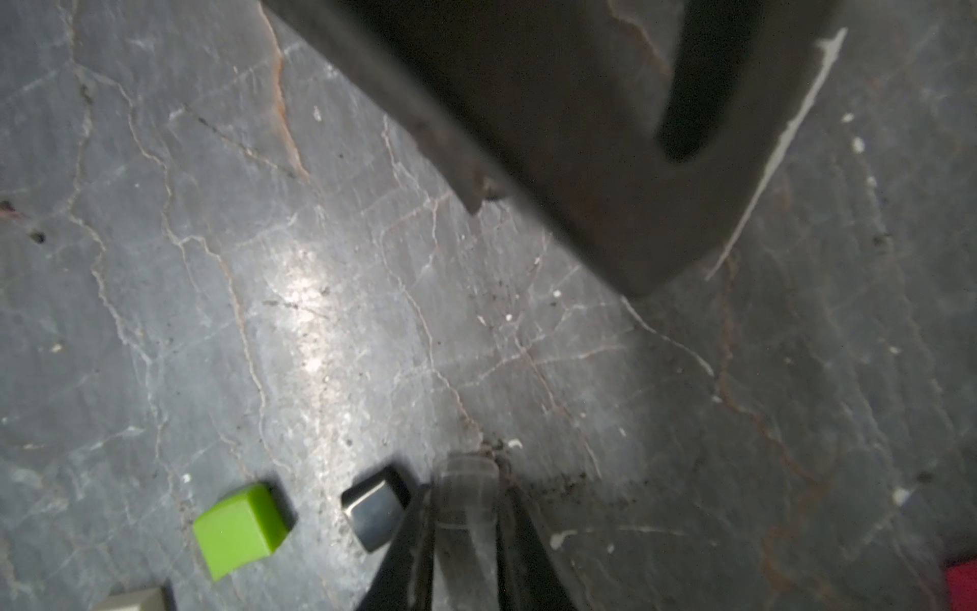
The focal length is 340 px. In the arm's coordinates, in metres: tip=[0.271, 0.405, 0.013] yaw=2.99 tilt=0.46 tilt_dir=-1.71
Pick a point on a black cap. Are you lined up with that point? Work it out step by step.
Black cap: at (375, 510)
Spot straight below the gripper: (474, 498)
Gap right in the image ≈ -0.027 m
Gap up in the image ≈ -0.002 m
Image right, in the arm's axes = (cos(yaw), sin(yaw)) = (cos(2.99), sin(2.99)) = (-0.989, 0.151)
Image up, in the arm's axes = (-sin(yaw), cos(yaw)) = (-0.151, -0.989)
Move = gap right * image right + gap up * image up = -0.027 * (-0.989, 0.151) + (-0.002) * (-0.151, -0.989) = (0.027, -0.002) m
New position = tip + move = (0.271, 0.405) + (0.027, -0.002) = (0.298, 0.403) m
Distance to move = sqrt(0.027^2 + (-0.002)^2) = 0.027 m
Lined up (within 0.02 m)? 0.027 >= 0.02, so no
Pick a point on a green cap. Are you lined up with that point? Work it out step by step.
Green cap: at (237, 528)
Spot straight below the gripper: (474, 498)
Gap right in the image ≈ -0.064 m
Gap up in the image ≈ -0.006 m
Image right, in the arm's axes = (cos(yaw), sin(yaw)) = (cos(2.99), sin(2.99)) = (-0.989, 0.151)
Image up, in the arm's axes = (-sin(yaw), cos(yaw)) = (-0.151, -0.989)
Move = gap right * image right + gap up * image up = -0.064 * (-0.989, 0.151) + (-0.006) * (-0.151, -0.989) = (0.064, -0.004) m
New position = tip + move = (0.271, 0.405) + (0.064, -0.004) = (0.335, 0.401) m
Distance to move = sqrt(0.064^2 + (-0.004)^2) = 0.064 m
Lined up (within 0.02 m)? 0.064 >= 0.02, so no
